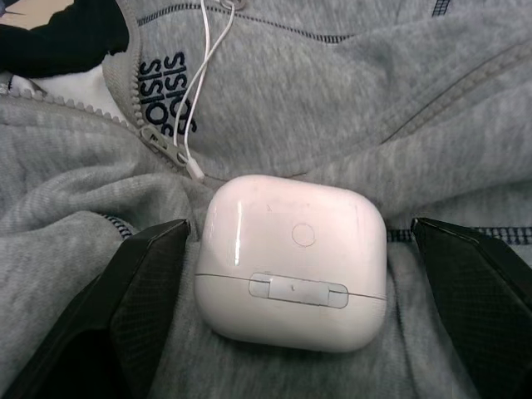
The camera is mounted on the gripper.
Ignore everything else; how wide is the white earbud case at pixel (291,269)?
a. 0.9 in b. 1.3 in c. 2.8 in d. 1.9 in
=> d
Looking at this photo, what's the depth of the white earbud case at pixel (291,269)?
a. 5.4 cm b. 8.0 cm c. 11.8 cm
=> b
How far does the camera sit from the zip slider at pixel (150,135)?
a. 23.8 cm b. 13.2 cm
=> b
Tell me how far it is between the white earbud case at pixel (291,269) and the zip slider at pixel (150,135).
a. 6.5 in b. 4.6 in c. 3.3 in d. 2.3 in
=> c
